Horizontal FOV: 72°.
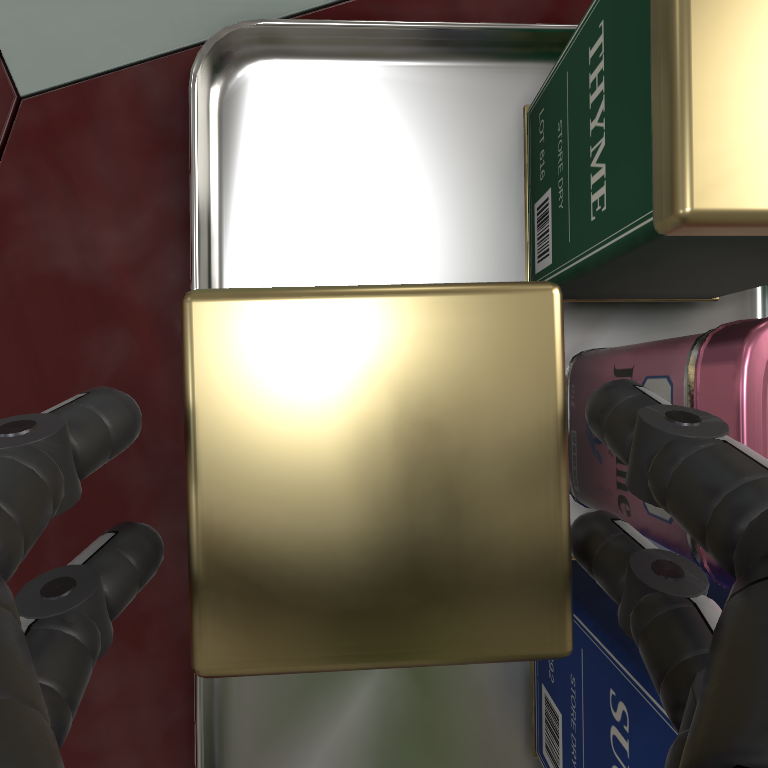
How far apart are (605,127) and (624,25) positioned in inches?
1.05

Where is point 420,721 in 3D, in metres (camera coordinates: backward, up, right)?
(-0.244, -0.156, 0.017)

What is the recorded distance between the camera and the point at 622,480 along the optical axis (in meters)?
0.195

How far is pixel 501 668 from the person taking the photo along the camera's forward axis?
0.246 meters

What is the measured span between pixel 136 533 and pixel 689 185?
6.26 inches

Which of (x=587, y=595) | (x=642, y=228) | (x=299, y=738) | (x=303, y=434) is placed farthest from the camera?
(x=299, y=738)

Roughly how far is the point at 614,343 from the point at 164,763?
0.285 m

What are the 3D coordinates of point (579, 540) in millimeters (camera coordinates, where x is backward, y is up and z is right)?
(-136, -40, 50)

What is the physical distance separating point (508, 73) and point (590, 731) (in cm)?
27.3

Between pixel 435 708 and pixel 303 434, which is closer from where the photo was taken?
pixel 303 434

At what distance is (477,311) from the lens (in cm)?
12.5

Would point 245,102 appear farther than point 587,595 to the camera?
Yes

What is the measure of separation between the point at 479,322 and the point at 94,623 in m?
0.105

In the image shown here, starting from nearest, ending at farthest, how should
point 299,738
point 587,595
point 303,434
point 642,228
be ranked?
point 303,434
point 642,228
point 587,595
point 299,738

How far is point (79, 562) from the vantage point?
0.395 feet

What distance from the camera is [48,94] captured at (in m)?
0.243

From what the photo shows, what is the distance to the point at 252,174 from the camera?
9.55 inches

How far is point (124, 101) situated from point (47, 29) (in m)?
0.047

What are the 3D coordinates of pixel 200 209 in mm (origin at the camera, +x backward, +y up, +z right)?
(-229, 75, -79)

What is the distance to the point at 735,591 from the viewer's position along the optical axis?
0.064m

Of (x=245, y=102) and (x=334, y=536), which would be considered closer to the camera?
(x=334, y=536)

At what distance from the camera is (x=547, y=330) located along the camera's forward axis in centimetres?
12.6

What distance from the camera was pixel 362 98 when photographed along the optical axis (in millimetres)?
245
